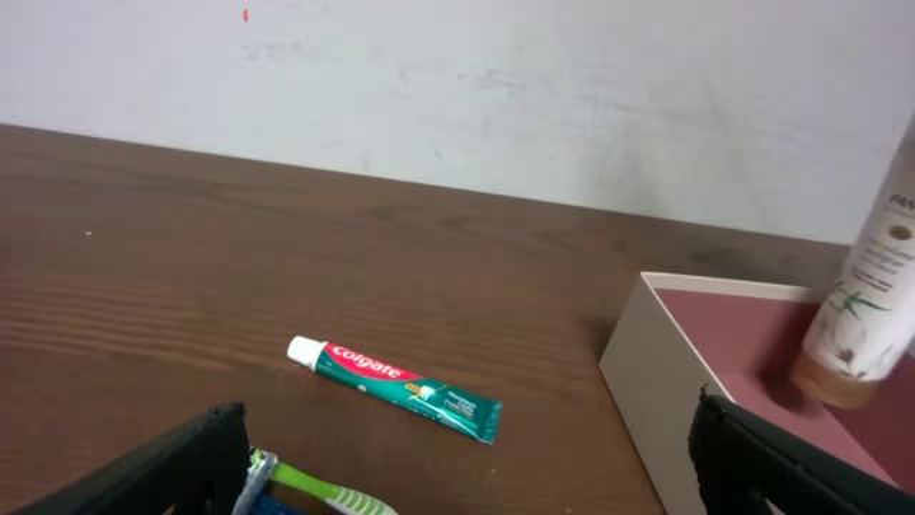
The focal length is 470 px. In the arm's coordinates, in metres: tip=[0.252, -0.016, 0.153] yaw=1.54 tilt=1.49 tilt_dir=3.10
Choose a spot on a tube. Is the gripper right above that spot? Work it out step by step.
Tube: at (421, 394)
Spot straight below the gripper: below the image
Offset right in the image ≈ 0.005 m
Offset up in the image ≈ 0.146 m
Image right, in the arm's axes = (cos(yaw), sin(yaw)) = (cos(1.54), sin(1.54)) = (0.031, 1.000)
Image up, in the arm's axes = (-sin(yaw), cos(yaw)) = (-1.000, 0.031)
Move = offset right × image right + offset up × image up = 0.005 × (0.031, 1.000) + 0.146 × (-1.000, 0.031) = (-0.146, 0.010) m
New position = tip + move = (0.252, -0.016) + (-0.146, 0.010) = (0.106, -0.006) m
Length of the move = √((-0.146)² + 0.010²) = 0.146 m
Lined up (within 0.02 m)? 0.146 ≥ 0.02, so no
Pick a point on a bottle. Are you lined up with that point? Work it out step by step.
Bottle: at (859, 336)
Spot straight below the gripper: below the image
Offset right in the image ≈ 0.267 m
Offset up in the image ≈ 0.159 m
Image right, in the arm's axes = (cos(yaw), sin(yaw)) = (cos(1.54), sin(1.54)) = (0.031, 1.000)
Image up, in the arm's axes = (-sin(yaw), cos(yaw)) = (-1.000, 0.031)
Move = offset right × image right + offset up × image up = 0.267 × (0.031, 1.000) + 0.159 × (-1.000, 0.031) = (-0.151, 0.272) m
New position = tip + move = (0.252, -0.016) + (-0.151, 0.272) = (0.101, 0.256) m
Length of the move = √((-0.151)² + 0.272²) = 0.311 m
Lined up (within 0.02 m)? 0.311 ≥ 0.02, so no
